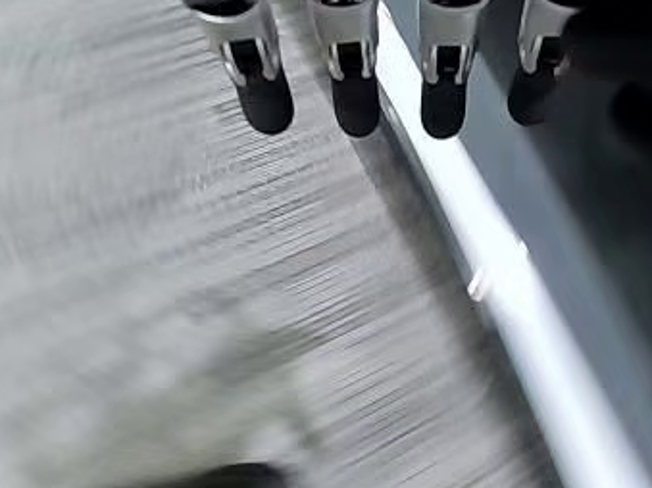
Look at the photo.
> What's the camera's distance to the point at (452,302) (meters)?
about 0.632 m
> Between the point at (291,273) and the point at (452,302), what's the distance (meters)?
about 0.174 m
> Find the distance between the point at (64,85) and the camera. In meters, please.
about 0.667 m
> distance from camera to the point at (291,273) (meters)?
about 0.626 m
